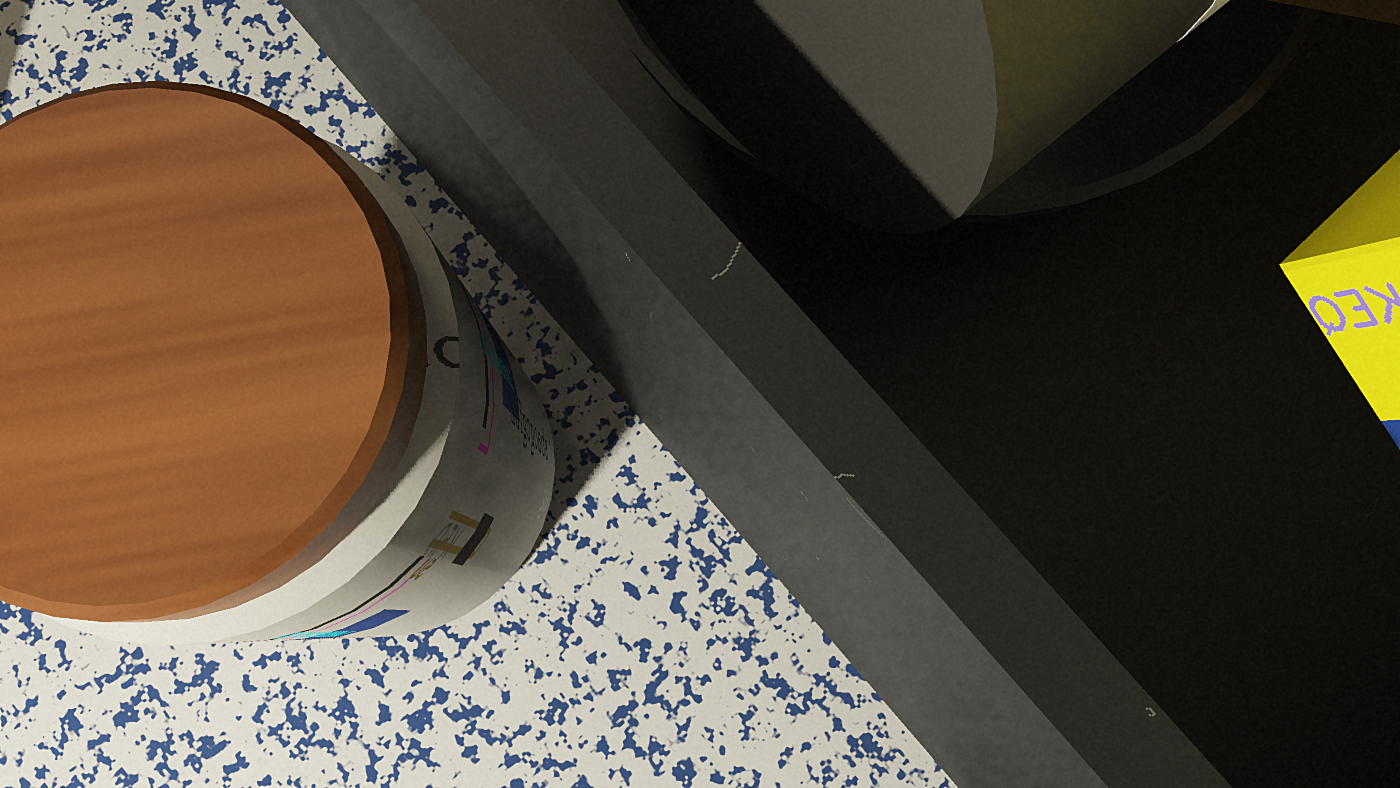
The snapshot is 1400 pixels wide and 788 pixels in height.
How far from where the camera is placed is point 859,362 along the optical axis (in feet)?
1.002

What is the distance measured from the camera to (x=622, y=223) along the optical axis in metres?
0.138

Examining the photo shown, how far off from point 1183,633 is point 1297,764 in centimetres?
3.9

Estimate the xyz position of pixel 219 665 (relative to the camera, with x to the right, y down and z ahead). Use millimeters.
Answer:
(-115, 65, 295)

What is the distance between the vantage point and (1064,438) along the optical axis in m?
0.302

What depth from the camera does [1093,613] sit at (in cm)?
29.4

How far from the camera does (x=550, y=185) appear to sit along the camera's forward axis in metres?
0.155

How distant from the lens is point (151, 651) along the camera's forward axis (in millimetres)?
296

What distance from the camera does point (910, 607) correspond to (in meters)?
0.153

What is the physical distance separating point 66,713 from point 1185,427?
0.279m

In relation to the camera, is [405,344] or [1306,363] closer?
[405,344]

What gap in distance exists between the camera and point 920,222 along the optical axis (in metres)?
0.160

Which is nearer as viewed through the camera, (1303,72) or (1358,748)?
(1358,748)

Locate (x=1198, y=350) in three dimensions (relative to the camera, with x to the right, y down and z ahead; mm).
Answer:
(124, -11, 306)

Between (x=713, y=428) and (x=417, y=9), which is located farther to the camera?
(x=713, y=428)

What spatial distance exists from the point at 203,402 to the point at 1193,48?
238 mm
